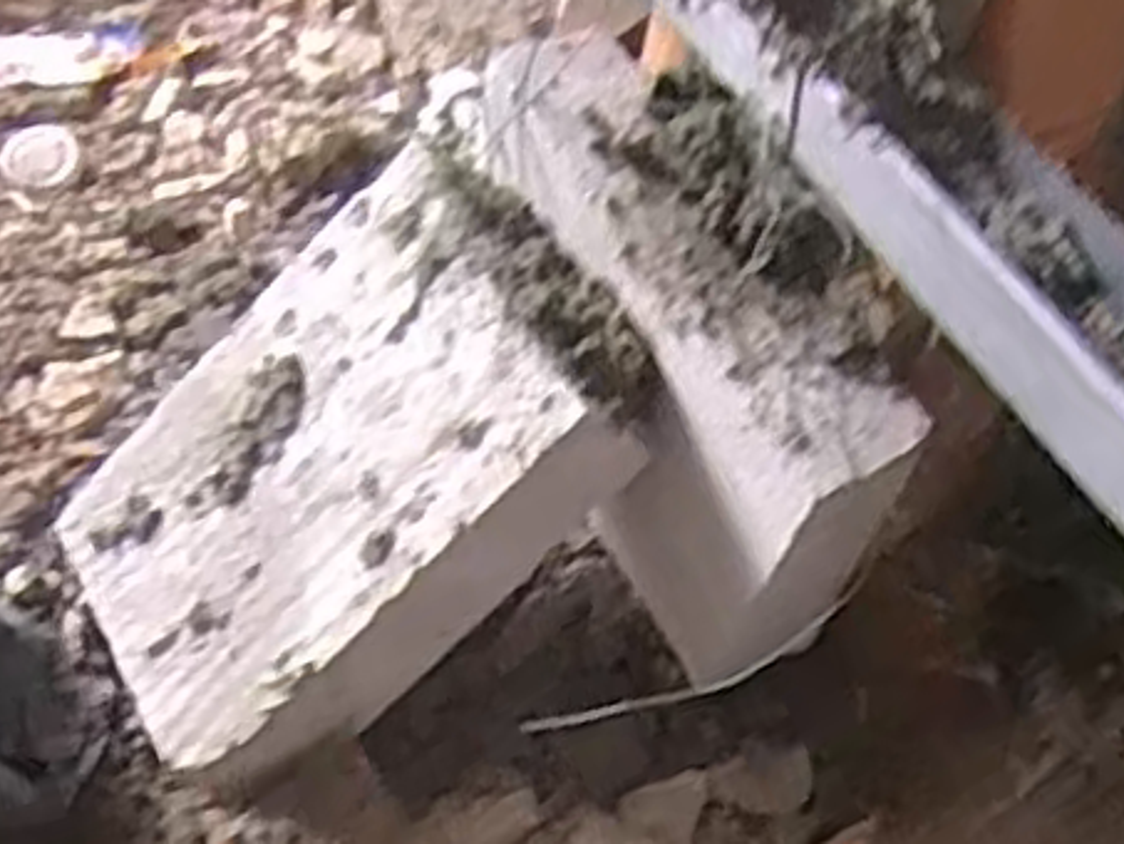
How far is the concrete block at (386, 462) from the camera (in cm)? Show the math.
Edges: (139, 718), (580, 277)
Actual span ≈ 32.7 cm
Span in the image = √((580 − 139)² + (718 − 277)²) = 624 px
Focal length ≈ 1500 px
Distance = focal length × actual span ÷ span in the image = 1500 × 32.7 ÷ 624 = 78.6 cm
